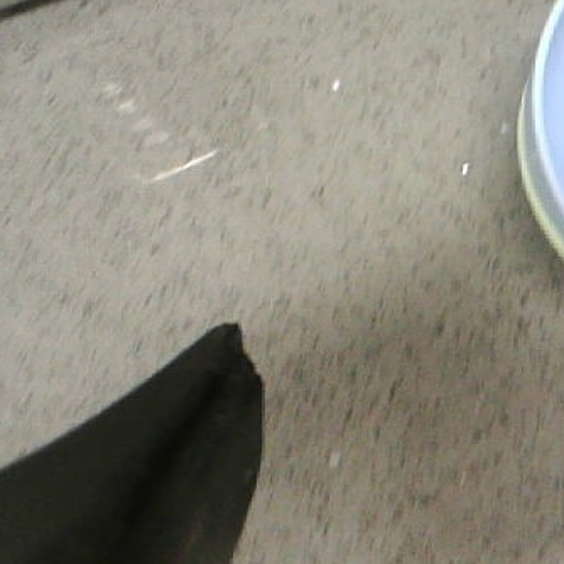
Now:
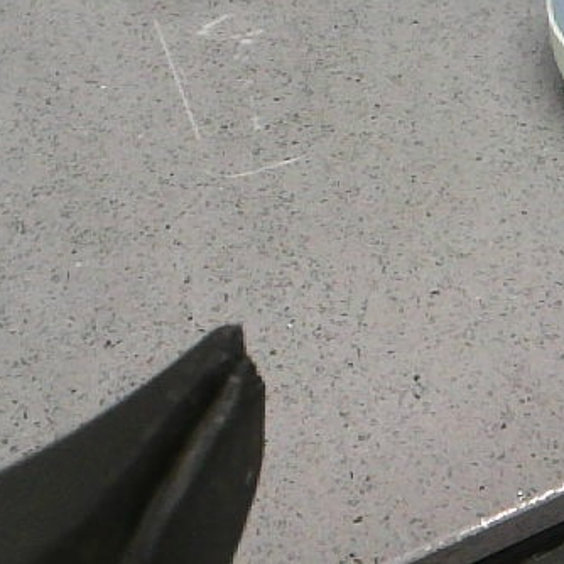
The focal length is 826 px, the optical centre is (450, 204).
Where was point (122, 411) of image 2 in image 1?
on the gripper
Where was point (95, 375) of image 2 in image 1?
out of view
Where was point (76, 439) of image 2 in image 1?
on the gripper
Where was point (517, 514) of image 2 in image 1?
out of view
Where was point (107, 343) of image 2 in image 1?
out of view
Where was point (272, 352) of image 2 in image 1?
out of view
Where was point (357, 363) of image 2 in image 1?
out of view
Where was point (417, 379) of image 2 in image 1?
out of view
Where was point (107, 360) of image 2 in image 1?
out of view
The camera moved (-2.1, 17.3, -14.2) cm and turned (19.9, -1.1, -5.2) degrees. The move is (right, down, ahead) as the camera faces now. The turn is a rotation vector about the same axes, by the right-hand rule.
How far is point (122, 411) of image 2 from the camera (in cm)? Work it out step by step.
In image 1: it moves with the camera, so can't triangulate
Depth ≈ 8.8 cm
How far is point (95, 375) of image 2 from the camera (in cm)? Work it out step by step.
In image 1: out of view, so can't triangulate
Depth ≈ 33.5 cm
